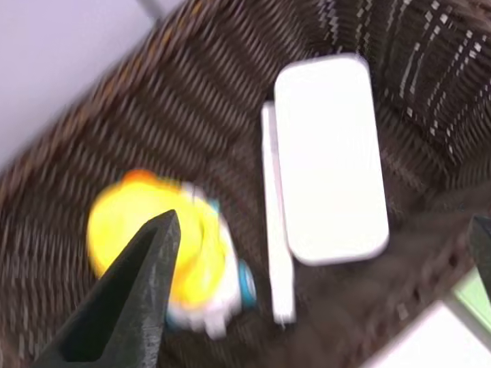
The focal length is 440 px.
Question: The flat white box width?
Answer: Approx. 6.1 cm.

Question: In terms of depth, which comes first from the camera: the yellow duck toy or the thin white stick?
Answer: The yellow duck toy.

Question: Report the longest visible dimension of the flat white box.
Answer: Approx. 13.2 cm.

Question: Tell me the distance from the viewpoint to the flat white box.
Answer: Approx. 26.8 cm.

